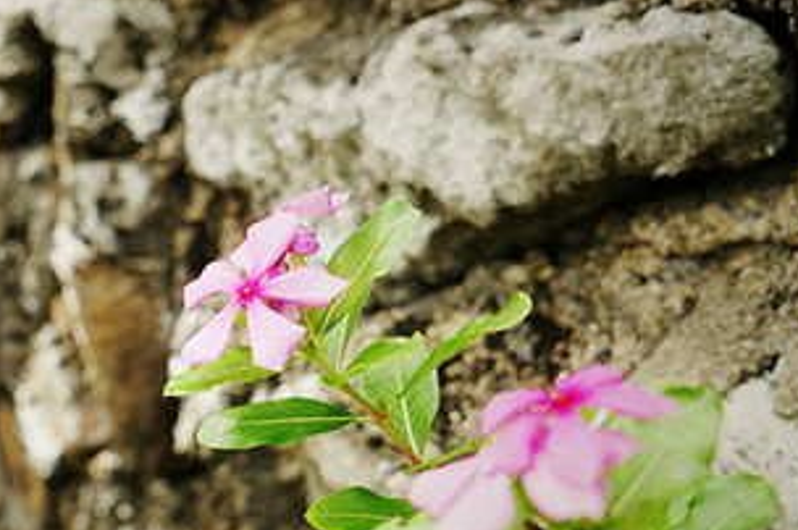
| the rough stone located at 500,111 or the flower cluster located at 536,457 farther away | rough stone |
